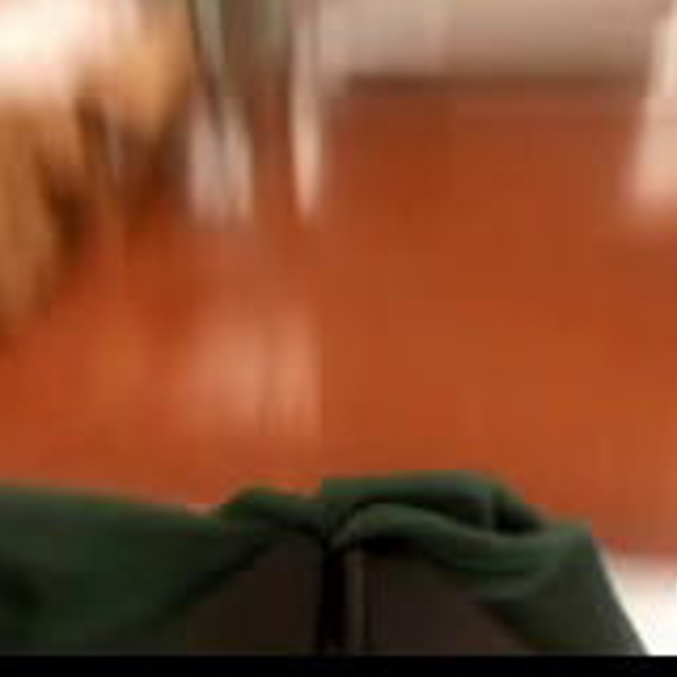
Give the depth of point <116, 31> relative to the camera. I need it in cm. Number only.
152
Give me the range from the camera to point <27, 82>. I need it in cm. Number only.
151
Under 80 cm from the camera, point <23, 239>? Write 1 for yes and 0 for no.
0
